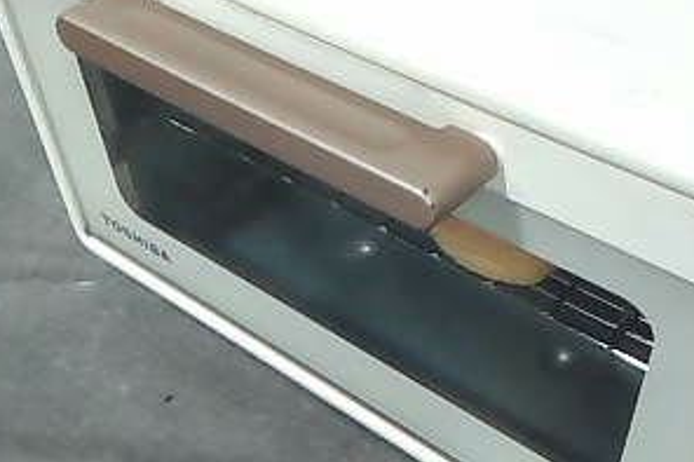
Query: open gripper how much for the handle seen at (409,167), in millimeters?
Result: 23 millimeters, roughly.
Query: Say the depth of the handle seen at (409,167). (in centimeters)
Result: It's about 25.0 centimeters away.
